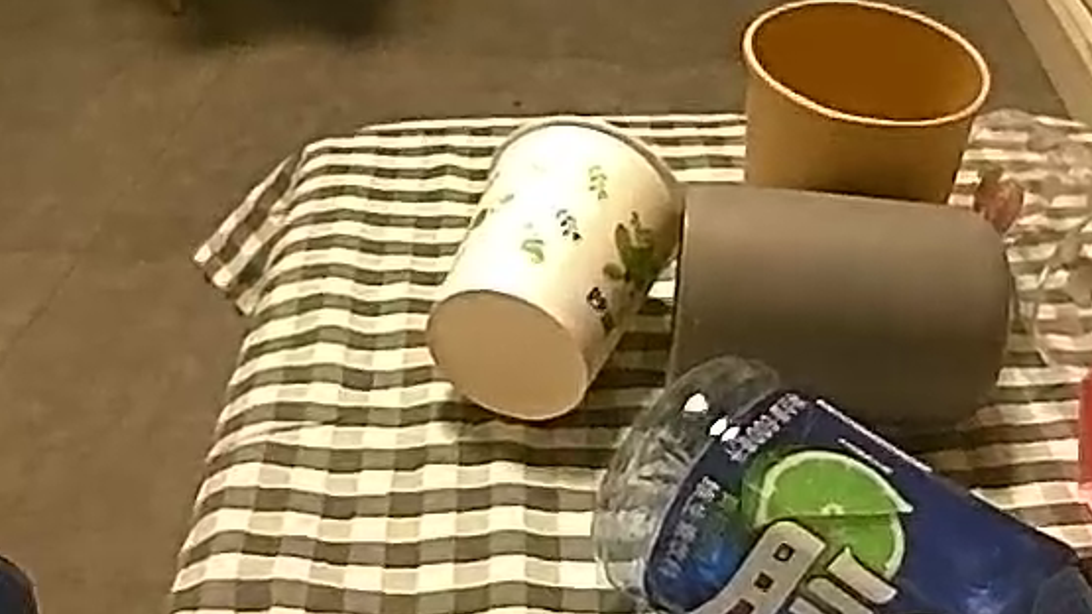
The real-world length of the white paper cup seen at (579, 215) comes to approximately 9.9 cm.
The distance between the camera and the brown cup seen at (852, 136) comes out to 37.8 cm.
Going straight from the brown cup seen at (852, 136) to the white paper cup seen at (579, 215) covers 9.2 cm.
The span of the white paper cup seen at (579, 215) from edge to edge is 5.5 cm.
